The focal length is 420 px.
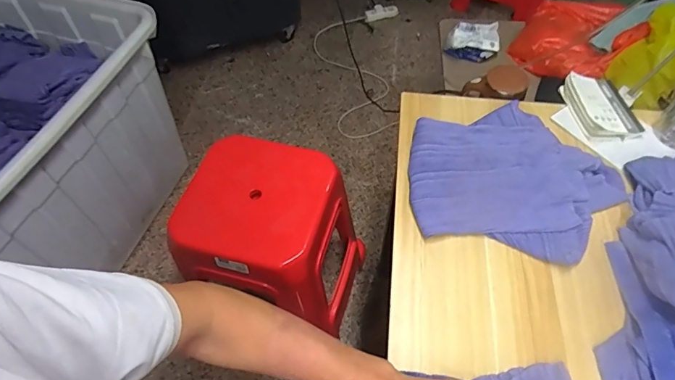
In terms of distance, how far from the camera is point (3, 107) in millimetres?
1213

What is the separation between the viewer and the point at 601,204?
64.9 centimetres

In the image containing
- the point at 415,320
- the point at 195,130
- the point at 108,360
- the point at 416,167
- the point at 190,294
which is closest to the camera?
the point at 108,360

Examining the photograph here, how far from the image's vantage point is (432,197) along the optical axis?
2.144 feet

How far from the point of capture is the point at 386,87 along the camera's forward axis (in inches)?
71.33

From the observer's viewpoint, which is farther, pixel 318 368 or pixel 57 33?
pixel 57 33

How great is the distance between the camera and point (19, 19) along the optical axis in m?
1.31

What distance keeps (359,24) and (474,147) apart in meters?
1.50

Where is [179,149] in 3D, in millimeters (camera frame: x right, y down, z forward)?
(-493, -126, 1345)

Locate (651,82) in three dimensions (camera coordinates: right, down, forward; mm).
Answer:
(634, -217, 844)

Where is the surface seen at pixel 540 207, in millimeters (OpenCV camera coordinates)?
(310, 26, 640)

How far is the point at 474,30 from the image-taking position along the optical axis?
1.08 meters

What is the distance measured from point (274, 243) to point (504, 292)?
43.9 centimetres

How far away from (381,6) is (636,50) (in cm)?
129.8

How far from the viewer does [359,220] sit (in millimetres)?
1460

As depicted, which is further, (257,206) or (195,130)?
(195,130)

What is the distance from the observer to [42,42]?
4.410ft

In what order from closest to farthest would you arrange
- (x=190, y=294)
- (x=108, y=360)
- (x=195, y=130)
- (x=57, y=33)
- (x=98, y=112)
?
(x=108, y=360) → (x=190, y=294) → (x=98, y=112) → (x=57, y=33) → (x=195, y=130)

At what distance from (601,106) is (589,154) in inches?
4.37

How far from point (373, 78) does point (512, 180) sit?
1.24 metres

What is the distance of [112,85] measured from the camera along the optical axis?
1.07 metres

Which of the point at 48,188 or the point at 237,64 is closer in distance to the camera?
the point at 48,188

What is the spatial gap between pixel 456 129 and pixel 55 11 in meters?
1.22
